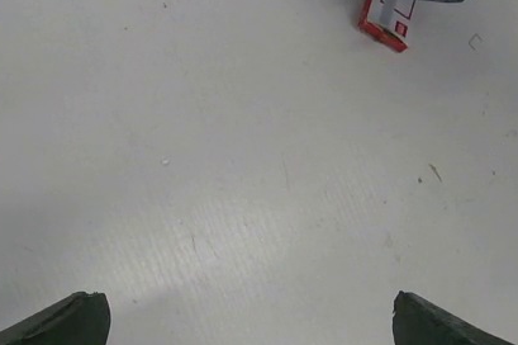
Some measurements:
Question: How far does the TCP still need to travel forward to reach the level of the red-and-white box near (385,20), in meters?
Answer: 0.264 m

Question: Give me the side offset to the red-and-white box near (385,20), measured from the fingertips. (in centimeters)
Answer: right by 9.5 cm

